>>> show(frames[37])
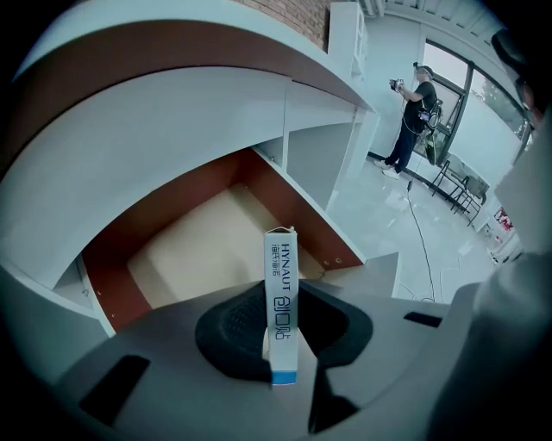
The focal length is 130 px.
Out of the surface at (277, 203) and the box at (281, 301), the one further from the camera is the surface at (277, 203).
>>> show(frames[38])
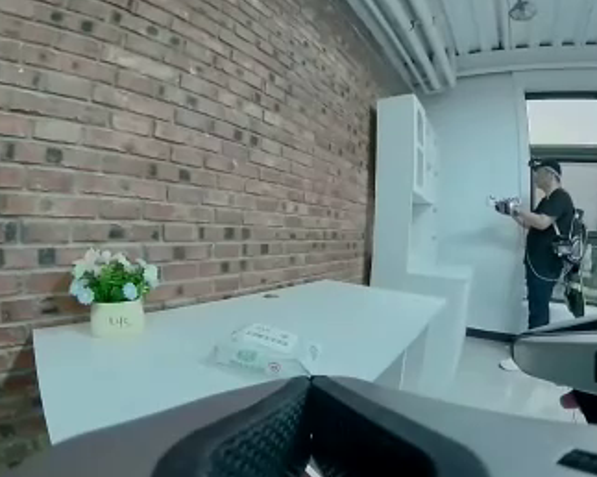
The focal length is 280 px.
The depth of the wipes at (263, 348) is 18 inches.
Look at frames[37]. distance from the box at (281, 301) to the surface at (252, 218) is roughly 7 inches
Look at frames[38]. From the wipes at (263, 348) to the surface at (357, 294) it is 28 inches.
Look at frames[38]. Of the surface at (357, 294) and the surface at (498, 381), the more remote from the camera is the surface at (498, 381).
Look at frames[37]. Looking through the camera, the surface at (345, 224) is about 34 inches away.
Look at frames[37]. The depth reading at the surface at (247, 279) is 8 inches.
